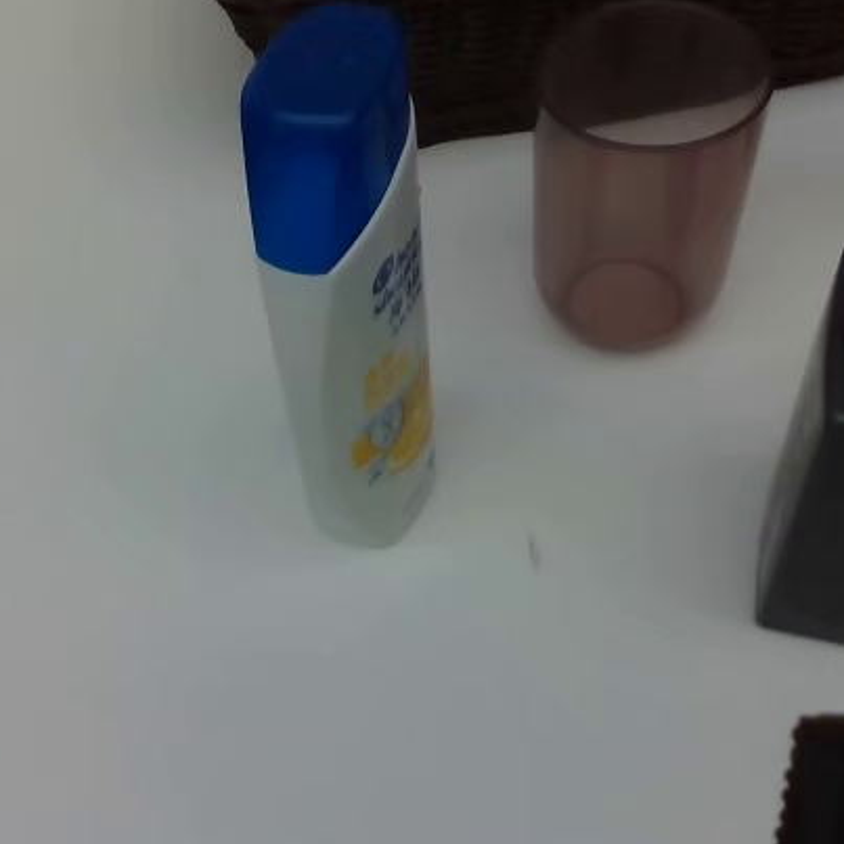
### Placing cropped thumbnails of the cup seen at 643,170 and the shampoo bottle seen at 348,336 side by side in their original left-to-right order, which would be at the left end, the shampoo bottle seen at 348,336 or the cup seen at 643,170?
The shampoo bottle.

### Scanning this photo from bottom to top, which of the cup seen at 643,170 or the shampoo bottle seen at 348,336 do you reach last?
The cup.

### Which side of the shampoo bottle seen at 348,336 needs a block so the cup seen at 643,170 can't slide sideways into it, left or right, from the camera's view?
Right.

